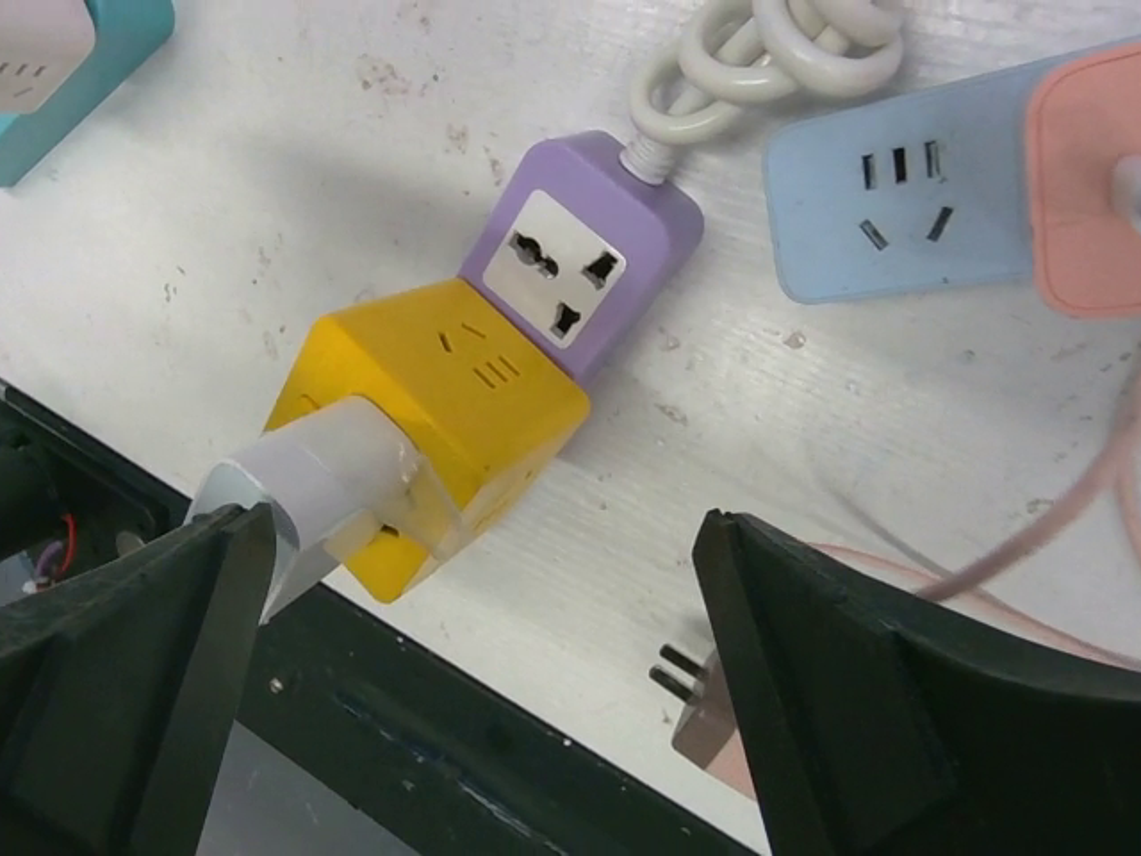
Query: How wide does the plug located at x=591, y=236 measure? No need to be exact.
Result: 51 millimetres.
Query: How far away from the viewer does the yellow adapter located at x=423, y=352 sit? No need to be exact.
Result: 196 millimetres.
